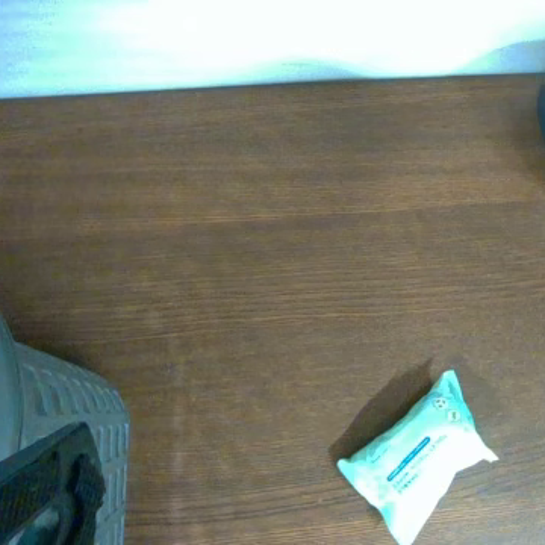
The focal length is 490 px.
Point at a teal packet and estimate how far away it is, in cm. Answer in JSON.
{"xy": [400, 471], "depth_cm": 41.6}
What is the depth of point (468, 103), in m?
0.529
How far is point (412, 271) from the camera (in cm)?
48.4
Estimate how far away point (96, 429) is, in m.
0.347
